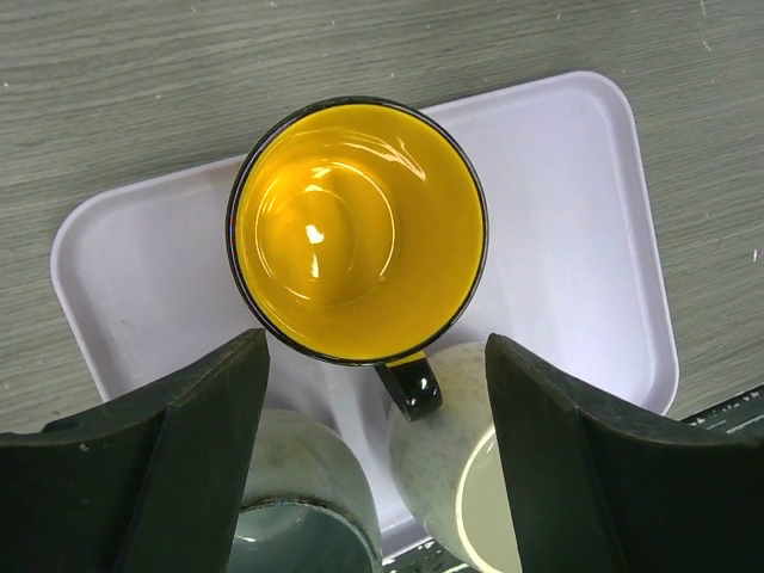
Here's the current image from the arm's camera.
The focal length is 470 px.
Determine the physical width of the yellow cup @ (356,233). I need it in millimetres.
86 millimetres.
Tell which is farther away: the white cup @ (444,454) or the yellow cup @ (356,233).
The yellow cup.
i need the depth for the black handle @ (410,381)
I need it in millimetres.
174 millimetres.
